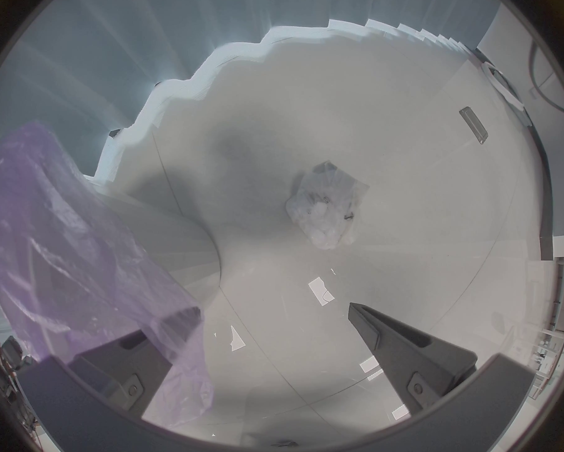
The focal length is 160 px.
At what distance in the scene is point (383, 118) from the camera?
27.2 centimetres

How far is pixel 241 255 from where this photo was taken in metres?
0.26

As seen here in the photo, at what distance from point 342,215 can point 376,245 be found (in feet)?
0.37

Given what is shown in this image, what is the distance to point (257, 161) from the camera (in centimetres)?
27.4

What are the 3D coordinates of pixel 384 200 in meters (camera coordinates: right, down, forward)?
(0.177, -0.045, 0.251)

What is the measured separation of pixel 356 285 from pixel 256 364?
0.23 meters

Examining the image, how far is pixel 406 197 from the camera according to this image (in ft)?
0.82

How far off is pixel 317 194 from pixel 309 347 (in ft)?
0.80

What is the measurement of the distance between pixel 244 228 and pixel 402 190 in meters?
0.29

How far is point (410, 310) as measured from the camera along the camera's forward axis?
0.22 metres

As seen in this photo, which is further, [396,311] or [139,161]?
[139,161]

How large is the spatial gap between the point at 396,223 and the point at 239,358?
36.7cm

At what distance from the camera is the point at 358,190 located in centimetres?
15.3

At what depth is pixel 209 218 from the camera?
26.8 cm

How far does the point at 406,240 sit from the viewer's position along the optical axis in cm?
24.0

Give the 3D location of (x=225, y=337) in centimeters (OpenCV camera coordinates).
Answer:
(-10.0, 19.7, 24.1)

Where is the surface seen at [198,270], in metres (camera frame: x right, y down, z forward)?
(-0.102, 0.054, 0.180)

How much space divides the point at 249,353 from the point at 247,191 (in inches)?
11.23

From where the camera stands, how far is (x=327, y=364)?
223 millimetres
